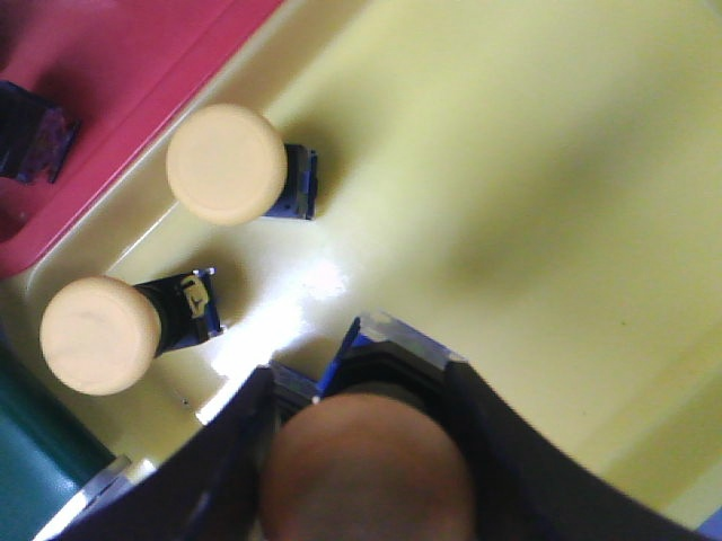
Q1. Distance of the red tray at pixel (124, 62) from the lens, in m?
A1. about 0.253 m

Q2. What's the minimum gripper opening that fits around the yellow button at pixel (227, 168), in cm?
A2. about 3.8 cm

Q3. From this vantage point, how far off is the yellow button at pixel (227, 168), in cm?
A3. about 17.4 cm

